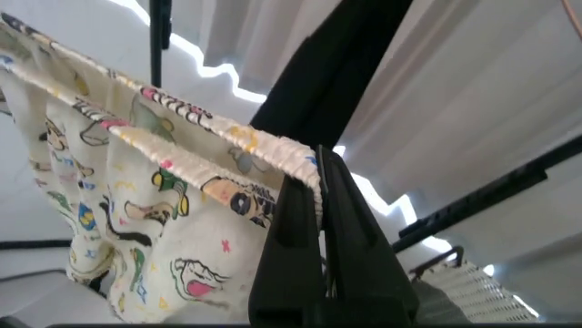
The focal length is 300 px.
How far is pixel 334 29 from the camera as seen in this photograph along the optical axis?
1.570 ft

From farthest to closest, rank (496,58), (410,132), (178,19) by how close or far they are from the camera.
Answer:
1. (178,19)
2. (410,132)
3. (496,58)

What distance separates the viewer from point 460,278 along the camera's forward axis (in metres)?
0.72

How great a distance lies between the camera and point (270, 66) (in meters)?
1.08

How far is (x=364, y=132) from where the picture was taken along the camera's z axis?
1.01 metres

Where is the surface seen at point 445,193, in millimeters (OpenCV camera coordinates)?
(519, 103, 982)

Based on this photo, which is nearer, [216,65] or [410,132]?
[410,132]

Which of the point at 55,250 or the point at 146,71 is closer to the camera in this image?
the point at 55,250

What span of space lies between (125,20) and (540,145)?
1.54 m

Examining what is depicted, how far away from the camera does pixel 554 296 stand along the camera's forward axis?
97.1 centimetres

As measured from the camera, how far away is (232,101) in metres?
1.22

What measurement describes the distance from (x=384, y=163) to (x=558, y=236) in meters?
0.54

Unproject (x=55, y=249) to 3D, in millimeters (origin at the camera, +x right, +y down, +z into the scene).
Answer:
(-617, 227, 762)

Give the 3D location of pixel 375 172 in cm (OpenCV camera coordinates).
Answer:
(31.1, 3.5, 107.9)

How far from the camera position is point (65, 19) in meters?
1.15

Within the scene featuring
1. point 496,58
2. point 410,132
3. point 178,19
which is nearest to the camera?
point 496,58

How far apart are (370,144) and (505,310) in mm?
579

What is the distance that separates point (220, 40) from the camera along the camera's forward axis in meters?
1.13

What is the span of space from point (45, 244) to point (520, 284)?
1489 millimetres

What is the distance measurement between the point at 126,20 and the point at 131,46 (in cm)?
15.7

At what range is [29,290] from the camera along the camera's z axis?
53.2cm

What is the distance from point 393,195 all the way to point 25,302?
104.2 centimetres
